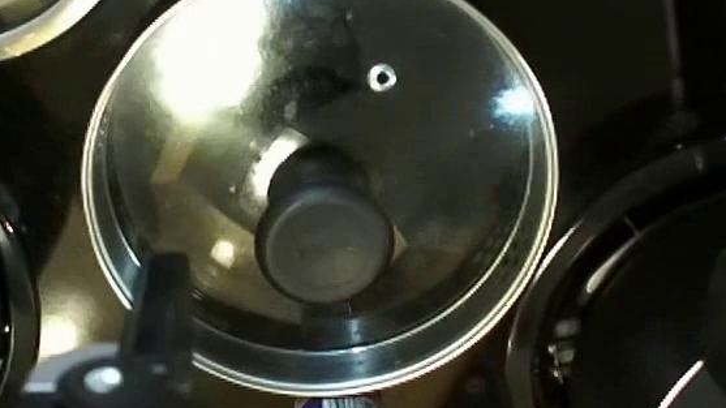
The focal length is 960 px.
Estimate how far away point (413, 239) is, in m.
0.451
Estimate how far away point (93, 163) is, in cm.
42.8
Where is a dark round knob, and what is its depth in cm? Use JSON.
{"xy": [325, 228], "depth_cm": 35.7}
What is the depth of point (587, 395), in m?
0.443
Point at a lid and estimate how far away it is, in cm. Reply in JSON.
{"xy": [318, 150], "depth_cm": 41.8}
